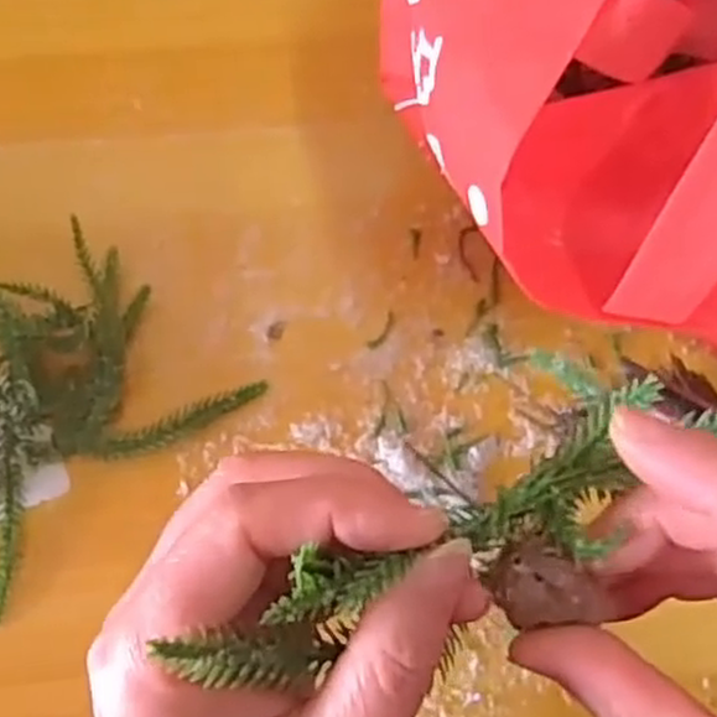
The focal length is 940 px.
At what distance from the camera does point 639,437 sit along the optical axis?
168 millimetres

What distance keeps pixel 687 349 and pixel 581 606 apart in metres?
0.232

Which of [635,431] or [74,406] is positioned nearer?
[635,431]

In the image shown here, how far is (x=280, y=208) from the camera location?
0.429m

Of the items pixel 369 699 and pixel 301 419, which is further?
pixel 301 419

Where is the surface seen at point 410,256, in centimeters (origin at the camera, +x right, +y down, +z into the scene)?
(2.3, -4.4, 41.8)

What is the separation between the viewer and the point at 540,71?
255 mm

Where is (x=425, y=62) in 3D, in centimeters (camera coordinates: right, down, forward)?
(2.0, -8.9, 29.0)

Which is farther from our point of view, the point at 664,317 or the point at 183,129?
the point at 183,129

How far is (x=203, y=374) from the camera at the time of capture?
398 millimetres

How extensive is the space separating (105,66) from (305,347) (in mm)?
174

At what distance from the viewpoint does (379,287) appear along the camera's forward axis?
413 mm

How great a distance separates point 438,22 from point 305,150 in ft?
0.525

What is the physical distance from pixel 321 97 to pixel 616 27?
219mm

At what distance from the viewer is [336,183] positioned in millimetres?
433

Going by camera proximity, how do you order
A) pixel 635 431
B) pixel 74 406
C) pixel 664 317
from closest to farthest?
1. pixel 635 431
2. pixel 664 317
3. pixel 74 406

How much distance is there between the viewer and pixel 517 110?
256mm

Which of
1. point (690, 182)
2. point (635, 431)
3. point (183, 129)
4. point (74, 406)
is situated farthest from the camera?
point (183, 129)

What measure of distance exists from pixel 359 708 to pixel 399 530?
0.036m

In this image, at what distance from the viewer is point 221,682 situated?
17.4cm

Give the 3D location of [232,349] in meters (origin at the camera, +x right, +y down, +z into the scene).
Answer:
(-0.054, -0.004, 0.403)

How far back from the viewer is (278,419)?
39.4 cm

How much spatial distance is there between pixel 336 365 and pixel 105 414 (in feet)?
0.322
